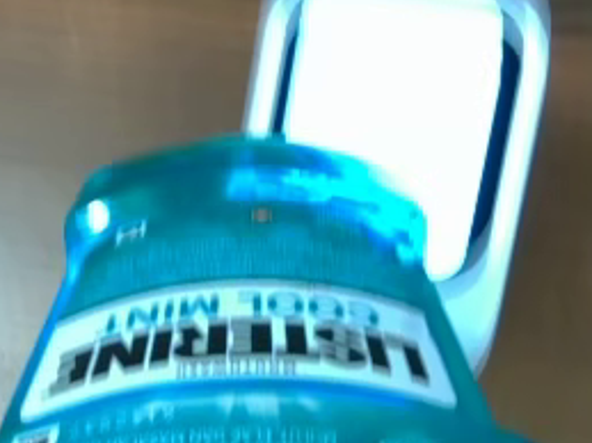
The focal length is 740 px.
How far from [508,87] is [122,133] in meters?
0.170

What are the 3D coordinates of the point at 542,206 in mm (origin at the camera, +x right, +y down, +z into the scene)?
(96, -6, 297)

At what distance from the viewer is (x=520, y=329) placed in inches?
11.20

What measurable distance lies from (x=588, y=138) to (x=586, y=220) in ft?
0.113

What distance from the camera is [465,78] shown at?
227mm

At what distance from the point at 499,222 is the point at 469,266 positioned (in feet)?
0.051

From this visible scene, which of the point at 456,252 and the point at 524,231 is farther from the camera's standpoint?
the point at 524,231

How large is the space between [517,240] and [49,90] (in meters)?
0.212

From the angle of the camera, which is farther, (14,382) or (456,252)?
(14,382)

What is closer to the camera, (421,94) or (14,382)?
(421,94)

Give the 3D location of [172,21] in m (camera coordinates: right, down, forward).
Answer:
(-0.056, -0.090, 0.336)

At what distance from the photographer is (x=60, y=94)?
330 mm

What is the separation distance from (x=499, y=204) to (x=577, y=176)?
90 millimetres

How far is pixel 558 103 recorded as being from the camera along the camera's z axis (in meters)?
0.309

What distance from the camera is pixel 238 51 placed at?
0.329 metres

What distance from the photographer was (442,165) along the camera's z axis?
228mm

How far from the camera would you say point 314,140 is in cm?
23.3

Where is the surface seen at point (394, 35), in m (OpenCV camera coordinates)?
(0.030, -0.057, 0.230)

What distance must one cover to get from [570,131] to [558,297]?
6.9 centimetres

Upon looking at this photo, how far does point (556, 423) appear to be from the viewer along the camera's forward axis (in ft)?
0.898

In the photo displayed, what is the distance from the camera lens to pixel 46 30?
0.341m
